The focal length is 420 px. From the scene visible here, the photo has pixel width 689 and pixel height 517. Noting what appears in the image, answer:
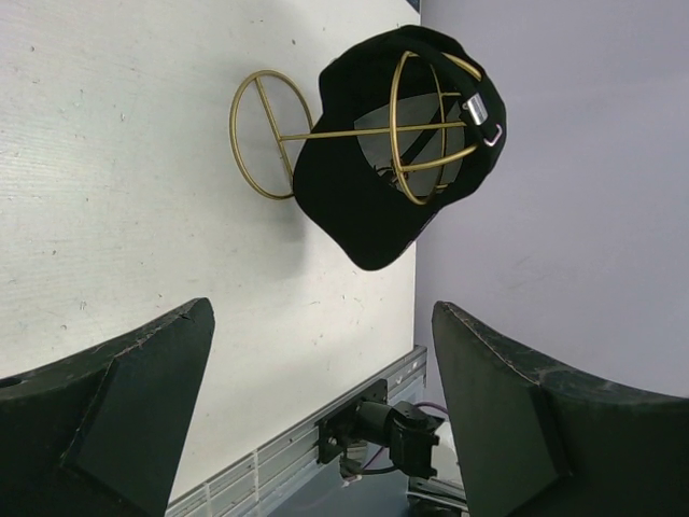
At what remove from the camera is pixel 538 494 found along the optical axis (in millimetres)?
73

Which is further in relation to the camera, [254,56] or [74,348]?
[254,56]

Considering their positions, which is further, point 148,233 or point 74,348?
point 148,233

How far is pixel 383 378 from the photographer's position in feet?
2.522

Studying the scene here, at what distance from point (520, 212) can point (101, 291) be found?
714 mm

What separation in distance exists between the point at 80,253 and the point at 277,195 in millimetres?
231

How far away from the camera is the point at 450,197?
1.329 ft

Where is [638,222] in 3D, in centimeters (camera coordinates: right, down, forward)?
(50.1, -6.7, 69.3)

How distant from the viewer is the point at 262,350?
0.494 m

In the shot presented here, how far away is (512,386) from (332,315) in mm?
539

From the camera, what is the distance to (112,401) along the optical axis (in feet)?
0.278

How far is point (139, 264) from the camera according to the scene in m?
0.358

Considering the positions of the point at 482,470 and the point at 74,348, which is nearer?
the point at 482,470

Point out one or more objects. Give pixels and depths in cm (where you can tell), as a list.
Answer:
- metal buckle (475, 106): 32.9 cm
- black cap (361, 205): 46.7 cm
- white table (118, 194): 33.8 cm
- gold wire stand (281, 139)

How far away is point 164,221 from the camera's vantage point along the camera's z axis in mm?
375

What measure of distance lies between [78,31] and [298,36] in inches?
10.78

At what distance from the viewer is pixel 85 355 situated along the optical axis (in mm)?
94

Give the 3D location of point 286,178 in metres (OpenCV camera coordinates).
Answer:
(-0.060, -0.102, 0.512)
